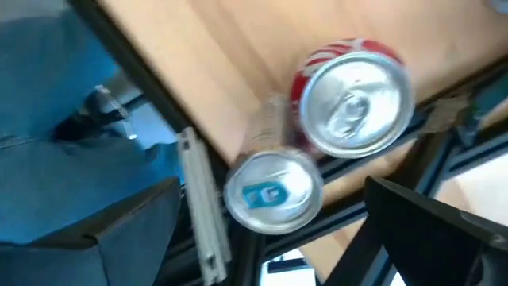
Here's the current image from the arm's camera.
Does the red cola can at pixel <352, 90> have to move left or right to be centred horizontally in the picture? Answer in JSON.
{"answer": "left"}
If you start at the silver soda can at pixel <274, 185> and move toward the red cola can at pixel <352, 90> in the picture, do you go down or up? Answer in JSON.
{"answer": "up"}
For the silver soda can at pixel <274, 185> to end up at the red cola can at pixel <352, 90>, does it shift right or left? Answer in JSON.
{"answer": "right"}
